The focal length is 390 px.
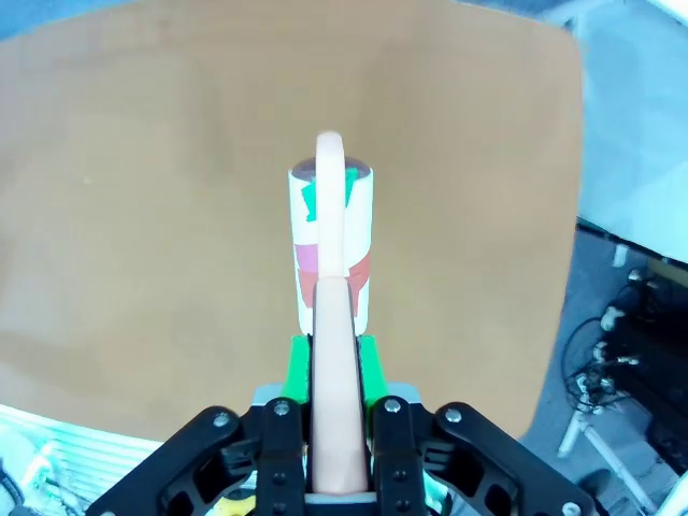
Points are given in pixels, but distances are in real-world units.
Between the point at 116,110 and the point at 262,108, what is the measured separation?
18.2 centimetres

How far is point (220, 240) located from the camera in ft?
1.409

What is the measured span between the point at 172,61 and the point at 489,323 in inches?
19.92

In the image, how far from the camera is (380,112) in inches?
15.95

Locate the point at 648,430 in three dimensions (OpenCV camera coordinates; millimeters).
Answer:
(1803, 984, 1643)

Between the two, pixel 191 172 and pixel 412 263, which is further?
pixel 412 263

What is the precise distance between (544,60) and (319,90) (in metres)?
0.287

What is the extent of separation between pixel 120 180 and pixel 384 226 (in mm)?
318

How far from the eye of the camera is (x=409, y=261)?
1.482ft

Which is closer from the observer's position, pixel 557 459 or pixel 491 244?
pixel 491 244

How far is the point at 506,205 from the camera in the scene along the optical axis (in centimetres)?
44.3

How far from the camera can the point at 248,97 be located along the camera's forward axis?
0.391 metres

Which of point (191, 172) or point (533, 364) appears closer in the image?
point (191, 172)

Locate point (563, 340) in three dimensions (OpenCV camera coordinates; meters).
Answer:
(0.911, 0.314, 1.422)

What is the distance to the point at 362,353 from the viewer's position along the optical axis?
13.7 centimetres

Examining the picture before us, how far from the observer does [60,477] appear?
23.82 inches

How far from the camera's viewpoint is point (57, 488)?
583 millimetres

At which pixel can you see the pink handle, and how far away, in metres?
(335, 407), 0.113 metres
